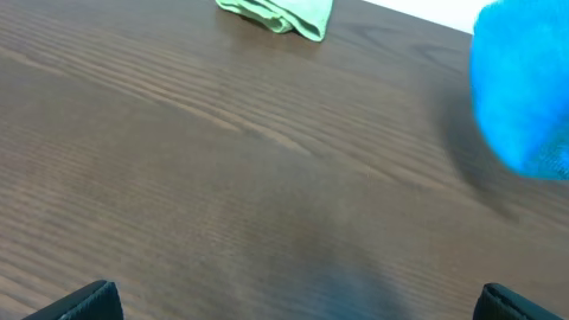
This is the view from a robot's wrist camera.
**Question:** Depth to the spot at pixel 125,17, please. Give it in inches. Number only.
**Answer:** 16.5

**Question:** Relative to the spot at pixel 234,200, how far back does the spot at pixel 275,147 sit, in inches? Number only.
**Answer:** 1.8

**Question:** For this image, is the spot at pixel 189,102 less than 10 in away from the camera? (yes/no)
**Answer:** no

